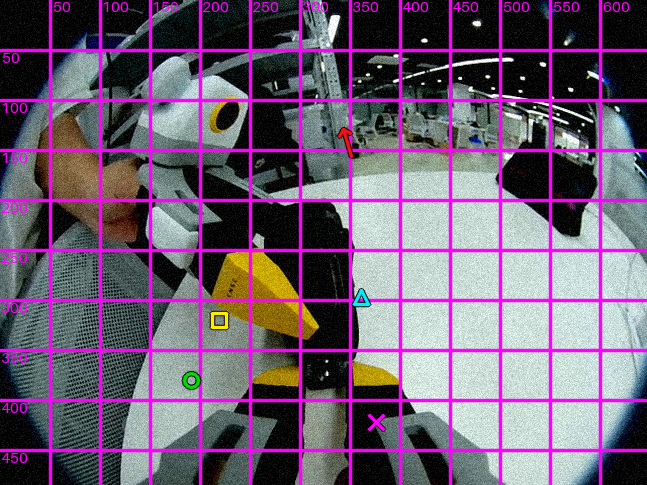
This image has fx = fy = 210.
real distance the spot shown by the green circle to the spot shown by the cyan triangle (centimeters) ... 16.1
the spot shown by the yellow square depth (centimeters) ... 17.7
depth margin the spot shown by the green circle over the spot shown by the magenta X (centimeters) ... 7.1
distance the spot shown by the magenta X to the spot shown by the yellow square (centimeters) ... 17.2
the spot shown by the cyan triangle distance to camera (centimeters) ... 17.8
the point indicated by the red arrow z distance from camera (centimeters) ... 76.4
